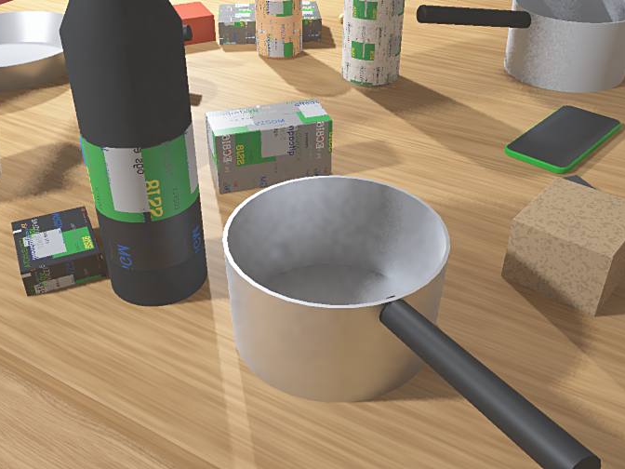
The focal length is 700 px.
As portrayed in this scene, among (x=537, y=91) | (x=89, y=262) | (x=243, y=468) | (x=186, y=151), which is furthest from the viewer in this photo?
(x=537, y=91)

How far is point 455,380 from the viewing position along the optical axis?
1.325 ft

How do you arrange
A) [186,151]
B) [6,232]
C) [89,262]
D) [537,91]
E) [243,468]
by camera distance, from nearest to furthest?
[243,468], [186,151], [89,262], [6,232], [537,91]

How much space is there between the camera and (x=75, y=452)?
1360 millimetres

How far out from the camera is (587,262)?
57.9cm

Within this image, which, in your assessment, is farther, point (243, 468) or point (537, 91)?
point (537, 91)

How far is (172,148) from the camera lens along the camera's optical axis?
53.1cm

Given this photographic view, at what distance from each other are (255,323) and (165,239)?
118 millimetres

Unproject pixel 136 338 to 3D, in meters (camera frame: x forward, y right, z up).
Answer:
(0.572, -0.145, -0.085)

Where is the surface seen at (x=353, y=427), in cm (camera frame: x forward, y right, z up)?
(50.2, 2.9, -13.7)

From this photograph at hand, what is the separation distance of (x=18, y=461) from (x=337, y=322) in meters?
1.119

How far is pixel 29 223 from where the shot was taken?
0.656 m

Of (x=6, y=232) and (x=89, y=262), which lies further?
(x=6, y=232)

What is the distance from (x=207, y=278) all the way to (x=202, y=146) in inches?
9.97

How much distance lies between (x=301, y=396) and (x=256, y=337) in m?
0.057

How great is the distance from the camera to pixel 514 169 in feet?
2.616

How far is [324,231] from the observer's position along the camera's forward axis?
2.062ft

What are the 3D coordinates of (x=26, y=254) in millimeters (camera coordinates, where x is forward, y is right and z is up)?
(617, -255, -18)

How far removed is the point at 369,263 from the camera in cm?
63.9

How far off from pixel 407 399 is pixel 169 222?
0.231 metres

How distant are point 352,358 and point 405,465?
0.259 feet

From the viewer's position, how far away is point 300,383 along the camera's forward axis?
51.4 cm
